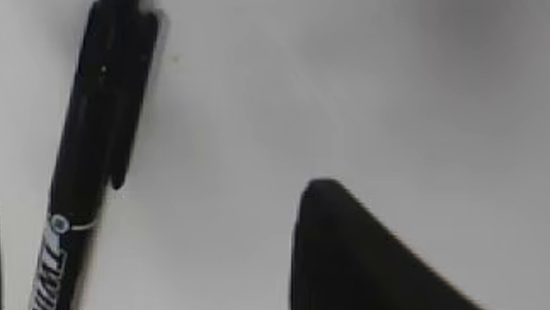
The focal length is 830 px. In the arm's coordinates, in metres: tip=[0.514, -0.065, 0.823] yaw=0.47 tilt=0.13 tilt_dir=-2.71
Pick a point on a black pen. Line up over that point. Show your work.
Black pen: at (121, 31)
Going straight down, the gripper lands at: (177, 101)
Gap right in the picture ~ -0.010 m
Gap up in the picture ~ 0.018 m
Picture right, in the arm's axes = (cos(yaw), sin(yaw)) = (cos(0.47), sin(0.47)) = (0.892, 0.453)
Picture up, in the arm's axes = (-sin(yaw), cos(yaw)) = (-0.453, 0.892)
Move = gap right * picture right + gap up * picture up = -0.010 * (0.892, 0.453) + 0.018 * (-0.453, 0.892) = (-0.017, 0.012) m
Goal = tip + move = (0.514, -0.065) + (-0.017, 0.012) = (0.497, -0.053) m
Distance to move = sqrt((-0.017)**2 + 0.012**2) = 0.021 m
Lined up before moving (within 0.02 m)? 0.021 >= 0.02, so no
